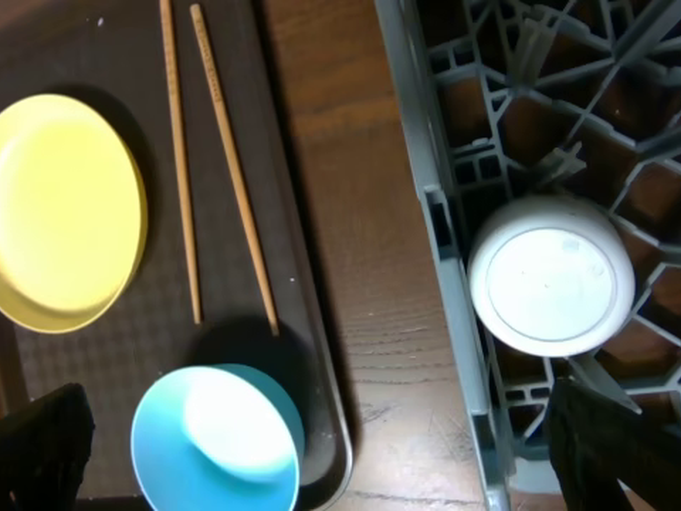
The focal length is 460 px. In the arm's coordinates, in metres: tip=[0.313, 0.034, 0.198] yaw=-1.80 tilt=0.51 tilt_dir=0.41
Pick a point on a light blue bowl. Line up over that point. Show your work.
Light blue bowl: at (189, 477)
Going straight down, the gripper lands at: (414, 302)
Error right in the image ≈ -0.156 m
Error up in the image ≈ -0.133 m
Image right, in the arm's axes = (cos(yaw), sin(yaw)) = (cos(-1.80), sin(-1.80)) = (-0.227, -0.974)
Image up, in the arm's axes = (-sin(yaw), cos(yaw)) = (0.974, -0.227)
Move = error right * image right + error up * image up = -0.156 * (-0.227, -0.974) + (-0.133) * (0.974, -0.227) = (-0.094, 0.182) m
New position = tip + move = (0.313, 0.034) + (-0.094, 0.182) = (0.219, 0.216) m
Distance to move = sqrt((-0.094)^2 + 0.182^2) = 0.205 m
Lined up already (within 0.02 m)? 0.205 >= 0.02, so no
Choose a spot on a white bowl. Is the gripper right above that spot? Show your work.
White bowl: at (551, 277)
Going straight down, the gripper lands at: (414, 302)
Error right in the image ≈ 0.061 m
Error up in the image ≈ 0.025 m
Image right, in the arm's axes = (cos(yaw), sin(yaw)) = (cos(-1.80), sin(-1.80)) = (-0.227, -0.974)
Image up, in the arm's axes = (-sin(yaw), cos(yaw)) = (0.974, -0.227)
Move = error right * image right + error up * image up = 0.061 * (-0.227, -0.974) + 0.025 * (0.974, -0.227) = (0.011, -0.065) m
New position = tip + move = (0.313, 0.034) + (0.011, -0.065) = (0.324, -0.031) m
Distance to move = sqrt(0.011^2 + (-0.065)^2) = 0.066 m
Lined up (within 0.02 m)? 0.066 >= 0.02, so no
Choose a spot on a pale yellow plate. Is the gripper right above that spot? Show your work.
Pale yellow plate: at (53, 199)
Going straight down, the gripper lands at: (414, 302)
Error right in the image ≈ -0.287 m
Error up in the image ≈ 0.072 m
Image right, in the arm's axes = (cos(yaw), sin(yaw)) = (cos(-1.80), sin(-1.80)) = (-0.227, -0.974)
Image up, in the arm's axes = (-sin(yaw), cos(yaw)) = (0.974, -0.227)
Move = error right * image right + error up * image up = -0.287 * (-0.227, -0.974) + 0.072 * (0.974, -0.227) = (0.135, 0.263) m
New position = tip + move = (0.313, 0.034) + (0.135, 0.263) = (0.448, 0.297) m
Distance to move = sqrt(0.135^2 + 0.263^2) = 0.296 m
Lined up (within 0.02 m)? 0.296 >= 0.02, so no
